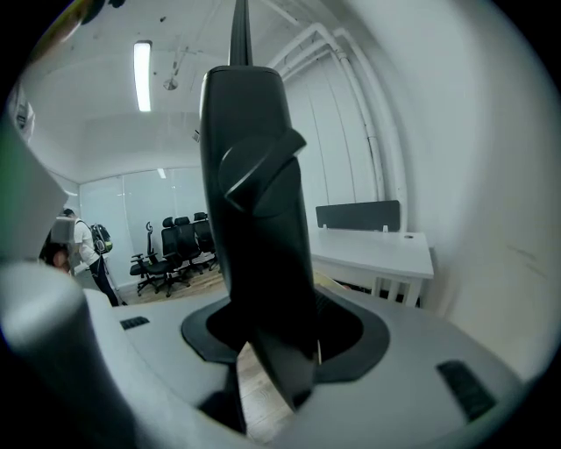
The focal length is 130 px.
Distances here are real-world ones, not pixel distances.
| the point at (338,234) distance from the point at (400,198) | 61.0 cm |
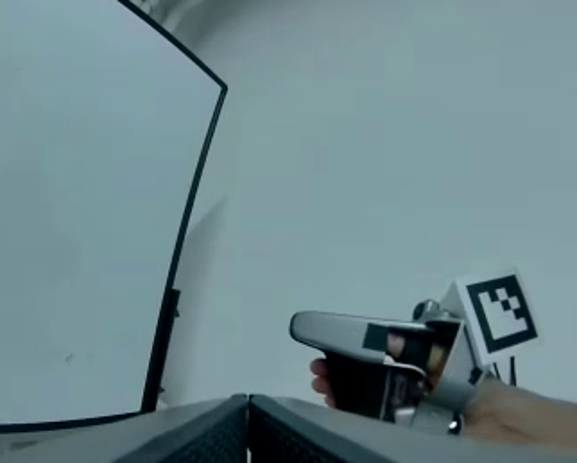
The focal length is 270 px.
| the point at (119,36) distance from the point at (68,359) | 68.4 cm |
